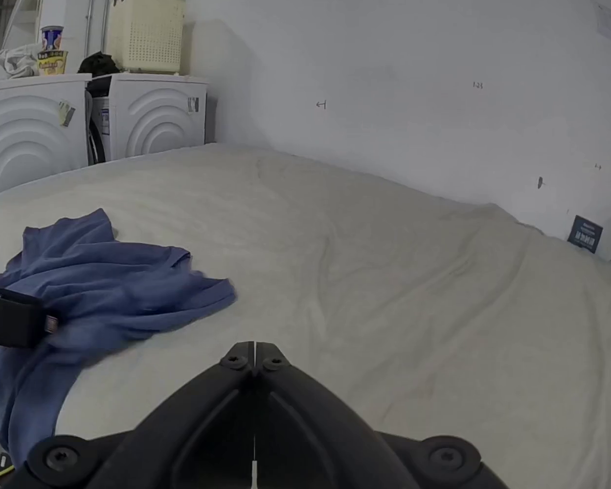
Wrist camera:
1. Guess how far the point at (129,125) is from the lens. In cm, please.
~89.7 centimeters
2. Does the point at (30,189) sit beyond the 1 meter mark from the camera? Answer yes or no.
No
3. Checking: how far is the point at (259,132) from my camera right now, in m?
~1.326 meters
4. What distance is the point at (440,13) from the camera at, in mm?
~767 millimeters
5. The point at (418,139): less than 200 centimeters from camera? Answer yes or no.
Yes
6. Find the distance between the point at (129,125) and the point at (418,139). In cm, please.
~117.5 centimeters
